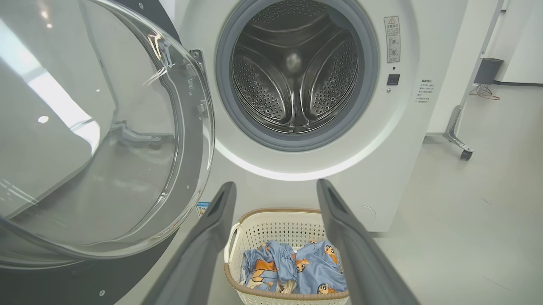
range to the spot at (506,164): 96.8 cm
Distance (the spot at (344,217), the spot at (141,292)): 65.3 cm
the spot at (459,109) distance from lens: 105.6 cm
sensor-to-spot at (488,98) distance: 191.0 cm
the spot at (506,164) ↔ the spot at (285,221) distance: 117.6 cm
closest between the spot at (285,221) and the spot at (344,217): the spot at (344,217)
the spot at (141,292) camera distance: 52.6 cm
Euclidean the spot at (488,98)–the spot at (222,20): 267.1 cm
